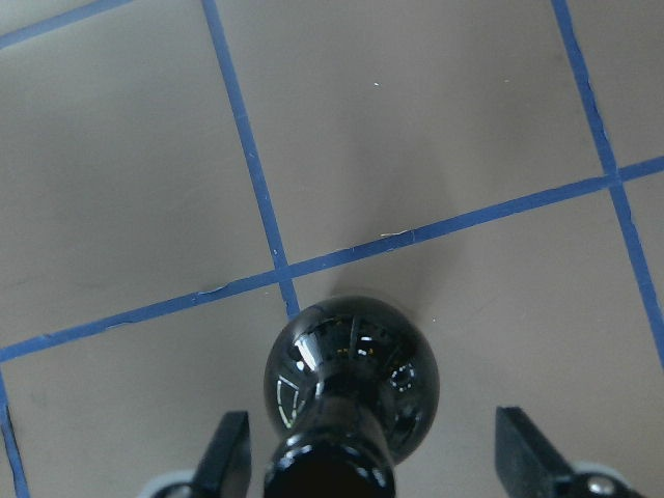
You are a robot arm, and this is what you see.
Q: Which one is less deep in the scene, the spot at pixel 387,415 or the spot at pixel 504,22? Answer in a sentence.
A: That's the spot at pixel 387,415.
Q: Camera distance of the spot at pixel 64,139? Roughly is fine. Tell me briefly.
A: Approximately 37 cm.
Q: Range to the spot at pixel 189,117? Roughly is fine. Tell me briefly.
A: 36 cm or so.
Q: Quick sanity check: the spot at pixel 619,465 more than 25 cm out from the camera? Reply YES or NO.
A: YES
Q: Find the distance between the spot at pixel 504,22 and the spot at pixel 387,415. Roughly is fine. Tell me briefly.
A: About 30 cm apart.
Q: Say how far the spot at pixel 189,117 is from the spot at pixel 619,465. Roughly is fine. Tell me briefly.
A: Looks like 40 cm.
Q: What depth does the camera see the spot at pixel 19,354 at? Roughly is fine. Answer in a sentence.
A: I'd say 37 cm.
Q: At what distance from the camera does the spot at pixel 641,85 appear? Roughly is fine. Answer in a sentence.
A: The camera is 33 cm from the spot at pixel 641,85.
